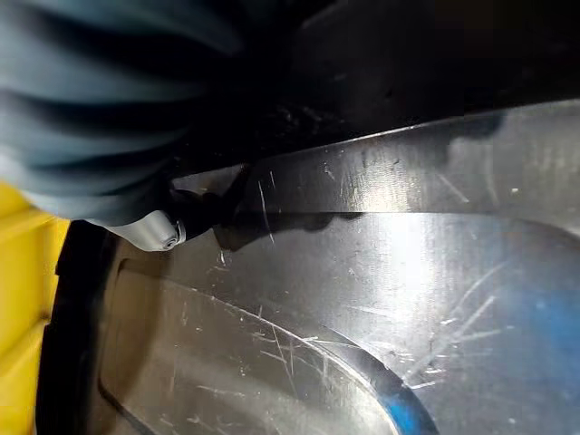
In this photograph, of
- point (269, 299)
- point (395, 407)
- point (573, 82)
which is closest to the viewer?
point (573, 82)

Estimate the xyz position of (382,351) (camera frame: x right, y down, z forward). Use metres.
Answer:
(0.031, 0.035, 0.083)

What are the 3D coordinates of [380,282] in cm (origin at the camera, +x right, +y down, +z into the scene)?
(3.0, 1.5, 8.3)

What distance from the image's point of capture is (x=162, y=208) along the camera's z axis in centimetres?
9.5

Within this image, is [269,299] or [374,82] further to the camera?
[269,299]

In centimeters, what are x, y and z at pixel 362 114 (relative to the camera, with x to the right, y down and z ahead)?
(2.4, -3.2, 7.8)

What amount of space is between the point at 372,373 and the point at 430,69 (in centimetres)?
8.2

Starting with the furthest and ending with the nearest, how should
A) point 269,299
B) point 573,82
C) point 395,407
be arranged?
1. point 269,299
2. point 395,407
3. point 573,82

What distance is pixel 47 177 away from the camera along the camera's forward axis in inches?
2.39

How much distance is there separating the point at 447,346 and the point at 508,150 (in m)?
0.048

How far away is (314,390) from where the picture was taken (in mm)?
98

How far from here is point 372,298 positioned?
85mm

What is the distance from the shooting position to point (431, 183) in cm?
7.2

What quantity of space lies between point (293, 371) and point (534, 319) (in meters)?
0.072

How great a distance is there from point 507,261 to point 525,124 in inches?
1.18

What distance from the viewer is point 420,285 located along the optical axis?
75 mm

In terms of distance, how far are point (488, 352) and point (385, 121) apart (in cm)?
6.2

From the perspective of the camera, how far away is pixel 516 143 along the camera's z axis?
62mm

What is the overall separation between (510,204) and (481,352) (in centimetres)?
3.5

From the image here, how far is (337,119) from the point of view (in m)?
0.082

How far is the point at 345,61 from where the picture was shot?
70 millimetres
